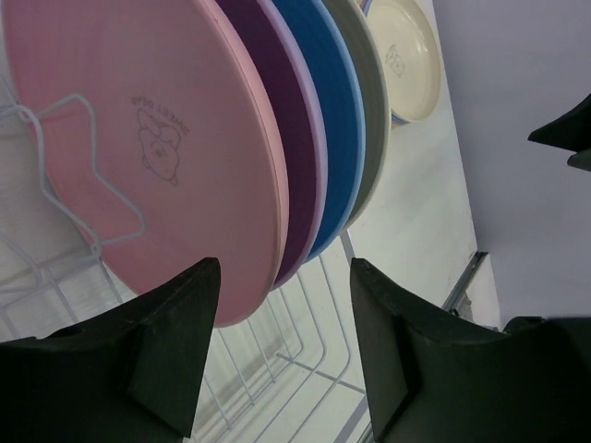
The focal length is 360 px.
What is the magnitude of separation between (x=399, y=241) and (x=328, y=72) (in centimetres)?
48.3

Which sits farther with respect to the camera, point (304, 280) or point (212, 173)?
point (304, 280)

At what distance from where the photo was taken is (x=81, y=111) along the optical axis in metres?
0.19

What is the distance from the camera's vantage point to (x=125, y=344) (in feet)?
0.23

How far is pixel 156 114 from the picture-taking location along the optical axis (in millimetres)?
153

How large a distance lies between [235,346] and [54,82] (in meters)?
0.26

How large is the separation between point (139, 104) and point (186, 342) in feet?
0.35

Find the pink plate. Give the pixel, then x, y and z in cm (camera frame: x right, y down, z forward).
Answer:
[139,138], at (-7.4, -4.1, 16.8)

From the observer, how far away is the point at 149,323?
0.267ft

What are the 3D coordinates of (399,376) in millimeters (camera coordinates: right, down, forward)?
(22, 32, 77)

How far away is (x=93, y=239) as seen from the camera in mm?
247

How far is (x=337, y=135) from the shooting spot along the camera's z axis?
17.4 cm

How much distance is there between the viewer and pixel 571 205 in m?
0.79

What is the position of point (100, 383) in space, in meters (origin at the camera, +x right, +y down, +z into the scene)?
(-0.034, 0.027, 0.061)

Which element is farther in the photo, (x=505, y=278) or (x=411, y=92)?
(x=505, y=278)

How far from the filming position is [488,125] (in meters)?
0.81

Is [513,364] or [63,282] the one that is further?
[63,282]

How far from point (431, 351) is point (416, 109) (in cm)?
59.5
